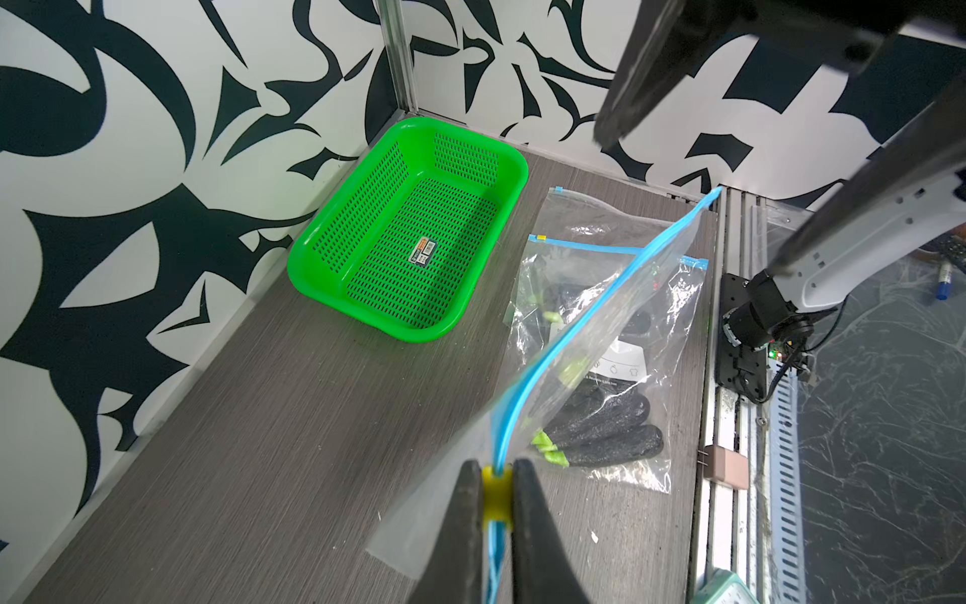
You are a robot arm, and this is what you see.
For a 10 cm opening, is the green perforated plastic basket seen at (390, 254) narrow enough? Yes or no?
No
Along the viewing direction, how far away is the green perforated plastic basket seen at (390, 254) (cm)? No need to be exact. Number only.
58
